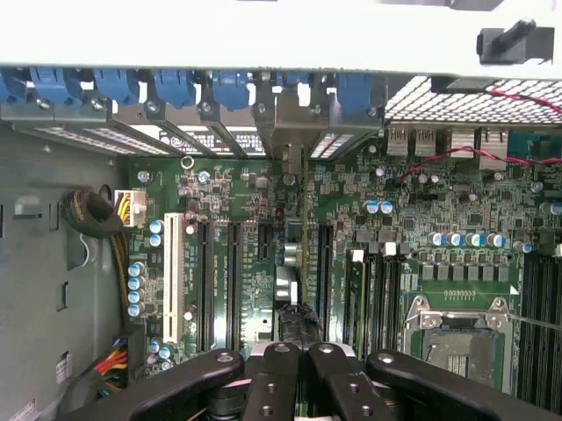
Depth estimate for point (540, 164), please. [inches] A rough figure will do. Measured from the camera, point (540, 164) is 9 in away.
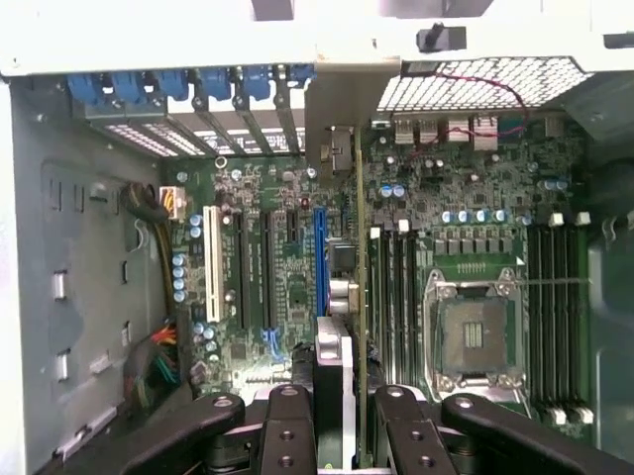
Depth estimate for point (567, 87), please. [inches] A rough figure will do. Measured from the camera, point (567, 87) is 9 in away.
